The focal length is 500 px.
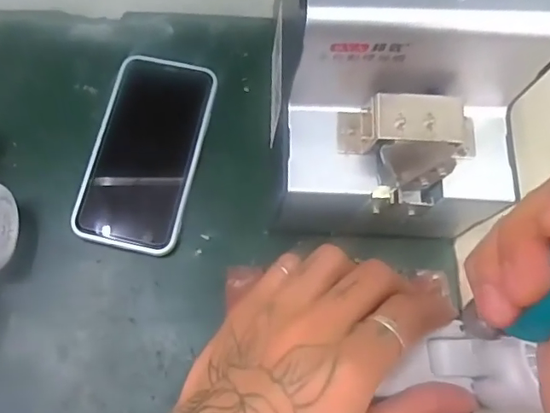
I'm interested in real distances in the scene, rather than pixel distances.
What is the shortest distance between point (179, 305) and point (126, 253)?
5.1 centimetres

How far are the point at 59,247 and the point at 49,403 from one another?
4.02 inches

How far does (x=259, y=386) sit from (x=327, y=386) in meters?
0.030

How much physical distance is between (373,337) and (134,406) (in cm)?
16.3

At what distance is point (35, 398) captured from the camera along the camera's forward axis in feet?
0.973

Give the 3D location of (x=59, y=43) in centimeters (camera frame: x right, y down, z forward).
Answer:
(-16.6, -12.5, 37.5)

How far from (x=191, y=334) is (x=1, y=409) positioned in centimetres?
12.9

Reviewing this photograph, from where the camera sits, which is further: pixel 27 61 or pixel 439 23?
pixel 27 61

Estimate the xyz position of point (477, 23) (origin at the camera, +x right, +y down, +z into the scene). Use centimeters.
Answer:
(9.0, -8.2, 24.7)

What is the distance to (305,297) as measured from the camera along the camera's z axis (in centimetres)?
24.8

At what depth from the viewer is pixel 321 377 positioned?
219 millimetres

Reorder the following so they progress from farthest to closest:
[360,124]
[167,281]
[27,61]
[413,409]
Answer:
1. [27,61]
2. [167,281]
3. [360,124]
4. [413,409]

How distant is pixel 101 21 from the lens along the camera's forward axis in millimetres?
386

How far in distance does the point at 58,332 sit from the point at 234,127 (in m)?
0.191

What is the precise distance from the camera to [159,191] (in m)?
0.345

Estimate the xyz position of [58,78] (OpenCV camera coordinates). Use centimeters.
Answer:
(-16.5, -9.7, 36.9)

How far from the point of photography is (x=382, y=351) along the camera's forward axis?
0.230 m

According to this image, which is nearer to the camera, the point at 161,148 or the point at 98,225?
the point at 98,225

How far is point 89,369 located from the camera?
30.7 centimetres

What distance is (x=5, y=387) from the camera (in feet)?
0.975

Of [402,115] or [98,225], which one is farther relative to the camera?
[98,225]

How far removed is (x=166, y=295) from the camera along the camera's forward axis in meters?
0.328

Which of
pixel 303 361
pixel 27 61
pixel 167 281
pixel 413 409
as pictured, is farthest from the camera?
pixel 27 61
